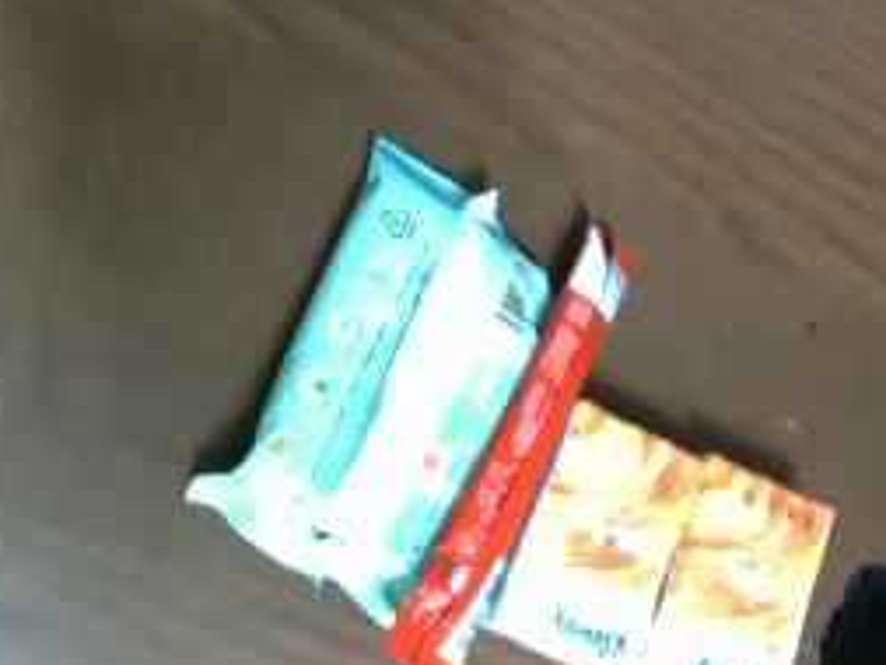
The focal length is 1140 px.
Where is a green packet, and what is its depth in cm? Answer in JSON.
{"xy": [421, 327], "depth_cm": 33.8}
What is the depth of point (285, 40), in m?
0.360
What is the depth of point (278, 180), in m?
0.354
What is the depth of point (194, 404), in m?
0.339
